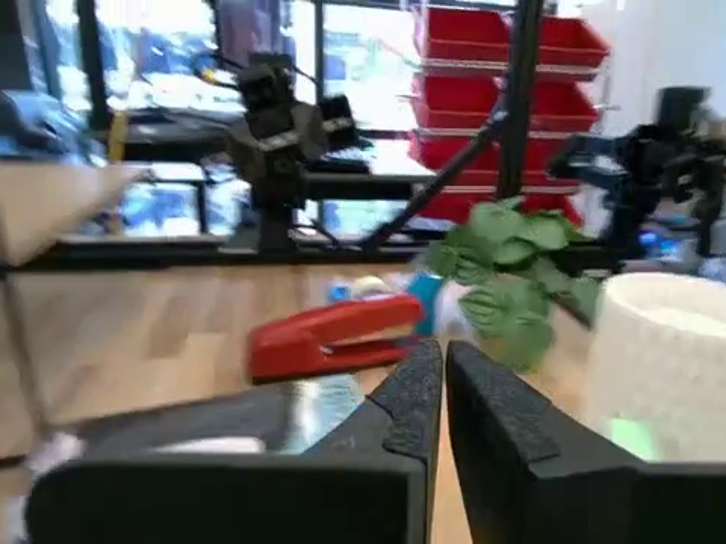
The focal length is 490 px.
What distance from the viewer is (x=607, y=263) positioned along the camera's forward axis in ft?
2.646

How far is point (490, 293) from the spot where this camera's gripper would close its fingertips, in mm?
417

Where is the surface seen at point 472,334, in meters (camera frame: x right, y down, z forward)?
(0.109, 0.062, 0.478)

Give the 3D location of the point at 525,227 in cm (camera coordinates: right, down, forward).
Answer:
(18.3, -5.0, 53.8)

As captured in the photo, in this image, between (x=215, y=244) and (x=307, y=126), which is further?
(x=215, y=244)

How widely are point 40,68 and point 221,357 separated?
3117mm

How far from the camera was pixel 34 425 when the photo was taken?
35.0 centimetres

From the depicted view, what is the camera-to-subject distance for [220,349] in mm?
447

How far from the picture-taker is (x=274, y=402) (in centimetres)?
33.3

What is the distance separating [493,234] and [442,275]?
0.243 ft

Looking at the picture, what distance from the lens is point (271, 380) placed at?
41.1cm

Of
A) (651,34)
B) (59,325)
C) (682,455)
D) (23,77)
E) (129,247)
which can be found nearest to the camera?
(682,455)

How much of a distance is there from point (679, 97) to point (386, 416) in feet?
2.890

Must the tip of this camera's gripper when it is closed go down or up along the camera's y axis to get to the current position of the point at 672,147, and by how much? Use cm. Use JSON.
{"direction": "up", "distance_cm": 21.5}

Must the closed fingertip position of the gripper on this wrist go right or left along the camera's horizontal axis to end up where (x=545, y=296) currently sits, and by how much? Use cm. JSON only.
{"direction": "right", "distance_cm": 18.0}

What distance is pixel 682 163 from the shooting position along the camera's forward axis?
67.3cm

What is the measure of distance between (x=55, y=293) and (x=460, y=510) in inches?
19.84

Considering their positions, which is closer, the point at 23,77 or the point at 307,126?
the point at 307,126

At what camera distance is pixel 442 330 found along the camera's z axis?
0.490m

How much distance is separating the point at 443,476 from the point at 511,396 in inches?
9.98

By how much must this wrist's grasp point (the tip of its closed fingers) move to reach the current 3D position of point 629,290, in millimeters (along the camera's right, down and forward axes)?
(195, -5, 267)

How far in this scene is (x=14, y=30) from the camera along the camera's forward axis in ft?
9.002

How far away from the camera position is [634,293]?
1.235 ft

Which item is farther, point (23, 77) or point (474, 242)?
point (23, 77)

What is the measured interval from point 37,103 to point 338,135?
2964 millimetres

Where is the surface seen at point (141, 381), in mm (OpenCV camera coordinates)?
(-175, 87, 401)

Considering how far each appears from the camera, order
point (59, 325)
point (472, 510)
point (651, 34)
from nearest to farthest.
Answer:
point (472, 510) → point (59, 325) → point (651, 34)
